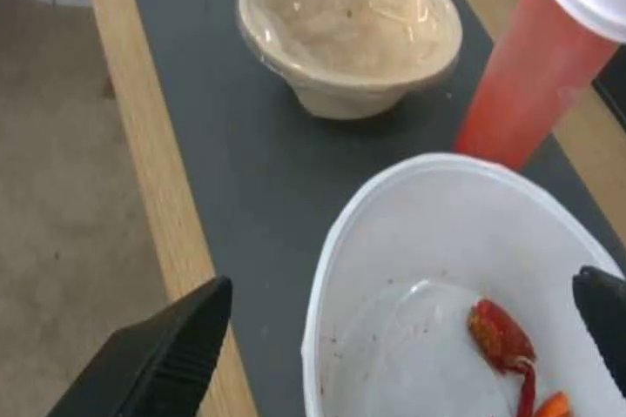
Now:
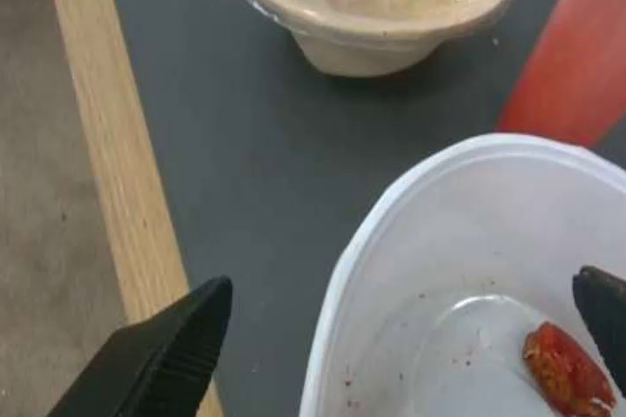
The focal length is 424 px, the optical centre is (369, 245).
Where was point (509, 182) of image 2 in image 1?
[449, 188]
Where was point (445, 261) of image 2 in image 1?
[406, 252]
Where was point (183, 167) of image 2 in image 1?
[208, 182]
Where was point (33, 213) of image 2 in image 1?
[27, 253]
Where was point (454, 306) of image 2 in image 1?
[415, 289]
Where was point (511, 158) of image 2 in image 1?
[449, 170]
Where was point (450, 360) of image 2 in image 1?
[412, 328]
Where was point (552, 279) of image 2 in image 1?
[489, 269]
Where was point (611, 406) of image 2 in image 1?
[533, 361]
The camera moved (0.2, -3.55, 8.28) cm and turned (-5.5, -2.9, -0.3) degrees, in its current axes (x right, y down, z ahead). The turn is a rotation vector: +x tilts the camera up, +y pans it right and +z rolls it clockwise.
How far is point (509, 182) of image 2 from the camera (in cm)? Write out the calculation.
In image 1: (449, 188)
Lens distortion: small, but non-square pixels can throw off triangulation
Depth ≈ 21.7 cm
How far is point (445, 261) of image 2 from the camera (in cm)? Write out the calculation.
In image 1: (406, 252)
Lens distortion: small
Without the rotation = (406, 252) rotated by (5.5, 2.9, 0.3) degrees = (428, 211)
Parallax in y = 211 - 261 = -50 px
Pixels from centre = 211 - 245 = -34 px
Depth = (focal length * move down - pixels from centre * move ahead) / parallax = (424 * (-3.55) - (-34) * 8.28) / (-50) = (-1505.2 - (-281.52)) / (-50) = -1223.68 / (-50) = 24.5 cm
